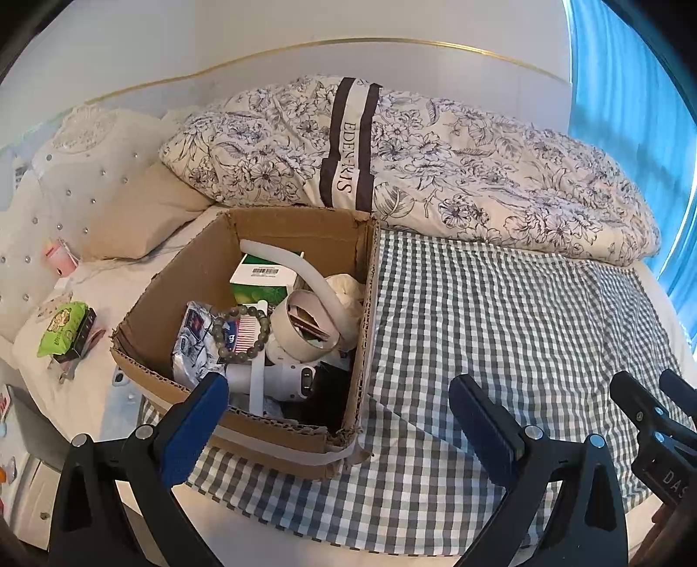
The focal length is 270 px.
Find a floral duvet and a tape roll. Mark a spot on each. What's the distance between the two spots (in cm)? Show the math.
Floral duvet: at (431, 166), depth ≈ 63.4 cm
Tape roll: at (286, 335), depth ≈ 27.7 cm
Difference across the image ≈ 50.2 cm
Depth difference = 63.4 - 27.7 = 35.7 cm
Straight-line distance = sqrt(difference across the image^2 + depth difference^2) = sqrt(50.2^2 + 35.7^2) = 61.6 cm
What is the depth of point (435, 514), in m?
0.187
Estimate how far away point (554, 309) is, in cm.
37.3
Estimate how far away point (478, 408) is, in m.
0.081
